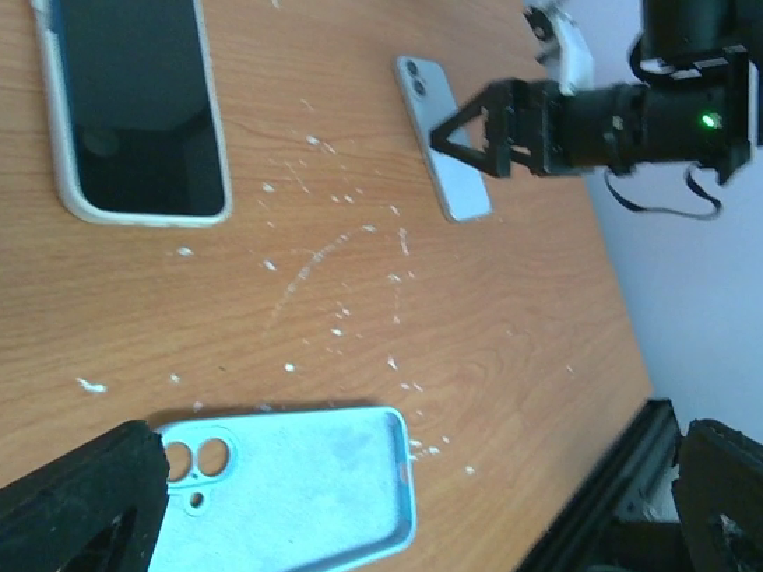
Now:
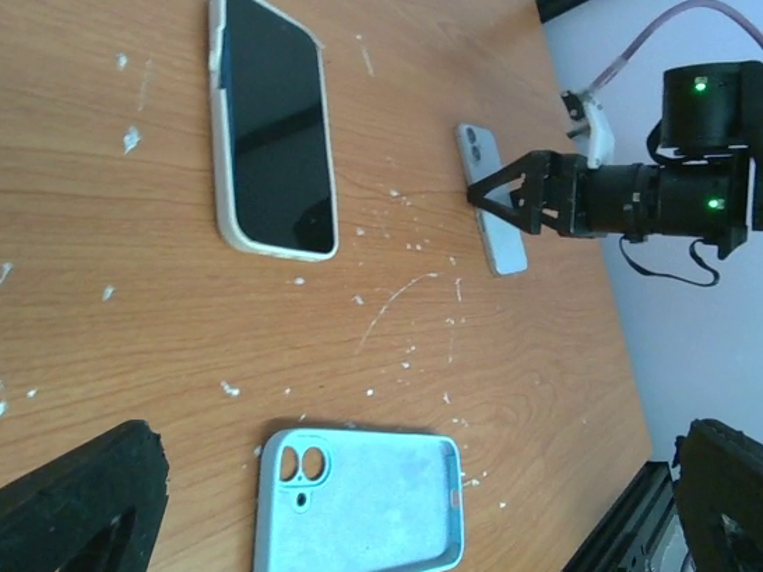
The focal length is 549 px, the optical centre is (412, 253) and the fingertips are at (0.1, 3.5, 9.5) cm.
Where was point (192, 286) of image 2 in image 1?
[27, 270]
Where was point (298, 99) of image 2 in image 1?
[166, 39]
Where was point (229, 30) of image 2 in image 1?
out of view
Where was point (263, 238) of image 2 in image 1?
[120, 205]
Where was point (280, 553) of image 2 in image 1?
[169, 564]
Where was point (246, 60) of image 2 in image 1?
out of view
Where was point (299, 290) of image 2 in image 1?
[185, 261]
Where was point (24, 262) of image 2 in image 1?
out of view
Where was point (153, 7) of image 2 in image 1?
out of view
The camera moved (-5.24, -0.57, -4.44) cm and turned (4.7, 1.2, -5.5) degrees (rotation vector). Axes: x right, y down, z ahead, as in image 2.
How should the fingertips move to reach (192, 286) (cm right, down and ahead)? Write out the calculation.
Same point in image 1: (27, 270)
Lens distortion: small
With the camera's turn undone = (27, 270) rotated by (-4.7, -1.2, 5.5) degrees = (6, 277)
Shift in x = 6 - 192 = -186 px
Pixels from centre = 6 - 412 = -406 px
Depth = (focal length * move right - pixels from centre * move ahead) / shift = (549 * (-5.24) - (-406) * (-4.44)) / (-186) = (-2876.76 - 1802.64) / (-186) = -4679.4 / (-186) = 25.2 cm
Right of the camera = (x - centre x) * depth / focal length = (192 - 412) * 25.2 / 549 = -10.1 cm
Down from the camera = (y - centre y) * depth / focal length = (286 - 253) * 25.2 / 549 = 1.5 cm
From the fingertips = (right, down, depth) - fingertips = (-10.1, 1.5, 25.2) - (0.1, 3.5, 9.5) = (-10.2, -2.0, 15.7) cm
Between the fingers? no
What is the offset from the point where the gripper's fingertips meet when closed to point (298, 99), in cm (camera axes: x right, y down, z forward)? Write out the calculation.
Same point in image 1: (166, 39)
Lens distortion: small
With the camera's turn undone = (166, 39) rotated by (-4.7, -1.2, 5.5) degrees = (179, 65)
Shift in x = 179 - 298 = -119 px
Pixels from centre = 179 - 412 = -233 px
Depth = (focal length * move right - pixels from centre * move ahead) / shift = (549 * (-5.24) - (-233) * (-4.44)) / (-119) = (-2876.76 - 1034.52) / (-119) = -3911.28 / (-119) = 32.9 cm
Right of the camera = (x - centre x) * depth / focal length = (298 - 412) * 32.9 / 549 = -6.8 cm
Down from the camera = (y - centre y) * depth / focal length = (99 - 253) * 32.9 / 549 = -9.2 cm
From the fingertips = (right, down, depth) - fingertips = (-6.8, -9.2, 32.9) - (0.1, 3.5, 9.5) = (-6.9, -12.7, 23.4) cm
Between the fingers? no
